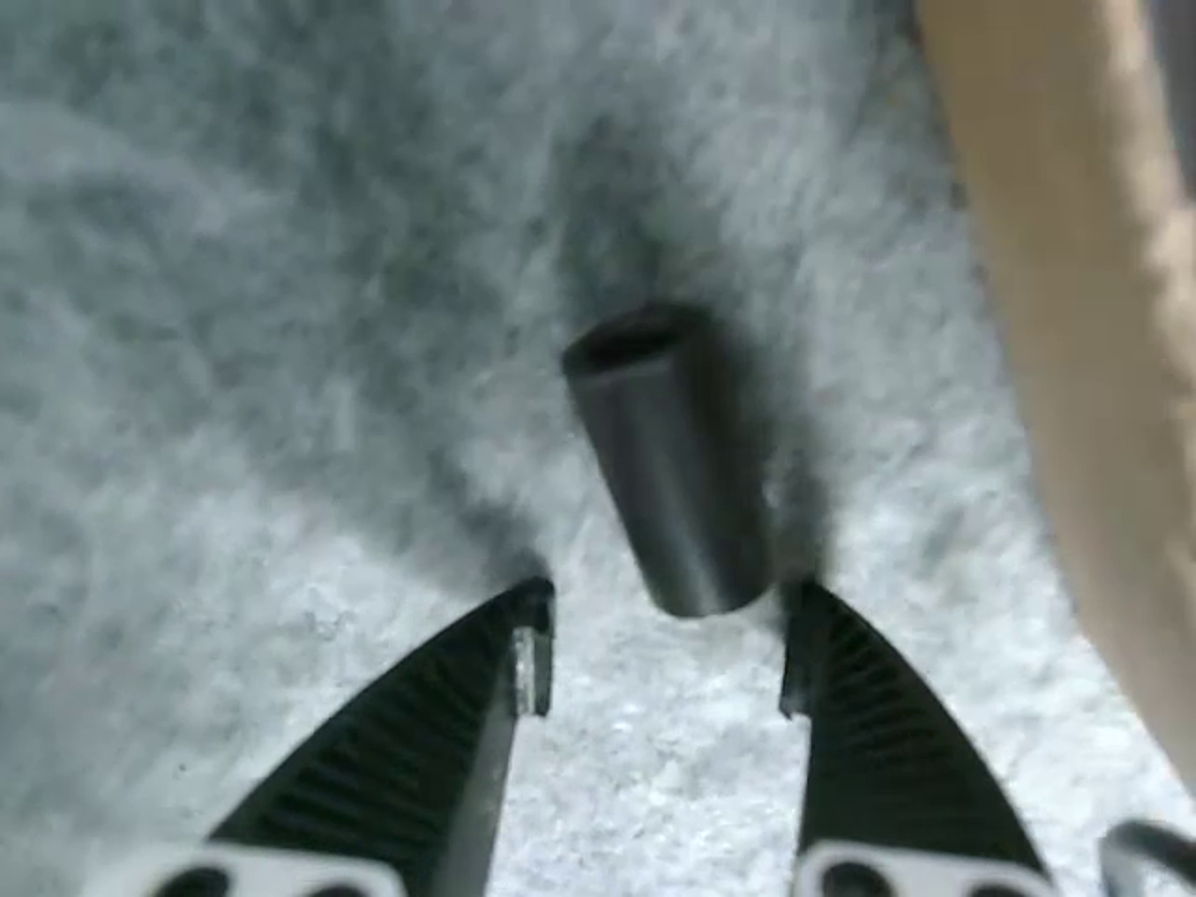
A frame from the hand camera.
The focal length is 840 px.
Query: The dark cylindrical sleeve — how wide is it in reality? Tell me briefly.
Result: Just about 16 mm.
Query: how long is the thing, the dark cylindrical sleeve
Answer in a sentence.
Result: I'd guess 37 mm.
